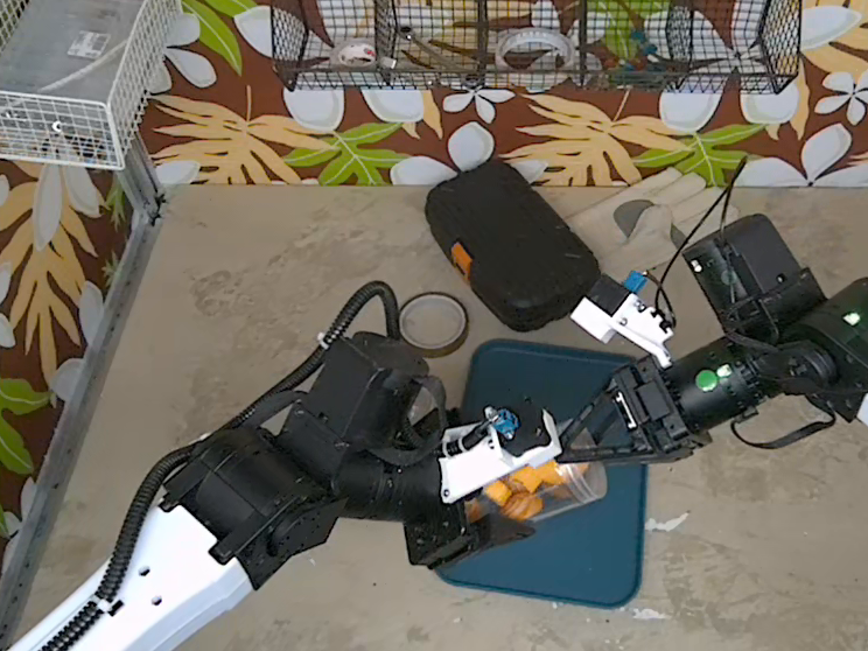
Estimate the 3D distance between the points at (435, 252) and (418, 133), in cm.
17.3
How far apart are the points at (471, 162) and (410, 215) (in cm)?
11.5
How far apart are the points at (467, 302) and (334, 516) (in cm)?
58.4
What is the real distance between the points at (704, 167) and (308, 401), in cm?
84.4
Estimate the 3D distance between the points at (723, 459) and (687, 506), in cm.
7.6
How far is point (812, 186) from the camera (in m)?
1.278
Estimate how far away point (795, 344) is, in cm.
54.8
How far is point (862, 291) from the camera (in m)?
0.556
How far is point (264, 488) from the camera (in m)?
0.502
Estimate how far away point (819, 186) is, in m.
1.266
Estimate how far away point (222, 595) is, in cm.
47.3
